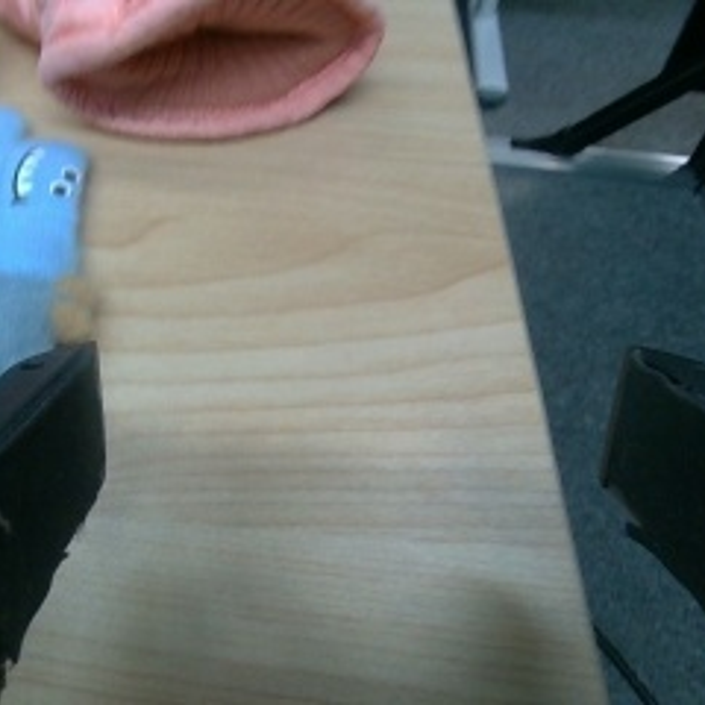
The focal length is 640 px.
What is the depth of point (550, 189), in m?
1.20
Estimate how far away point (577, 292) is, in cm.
103.1
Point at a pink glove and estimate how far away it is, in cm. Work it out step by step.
Location: (198, 69)
Opposite edges: (39, 69), (362, 69)
Apparent size = 362 - 39 = 323 px
Physical size: about 9.6 cm
Distance from the camera = focal length * physical size / apparent size = 640 * 9.6 / 323 = 19.0 cm
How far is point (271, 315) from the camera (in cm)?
15.2
